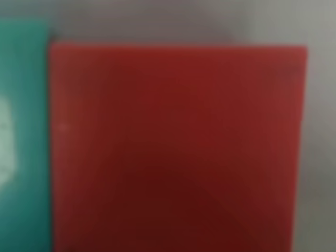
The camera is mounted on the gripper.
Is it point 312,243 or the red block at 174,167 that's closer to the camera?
the red block at 174,167
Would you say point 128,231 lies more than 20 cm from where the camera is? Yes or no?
no
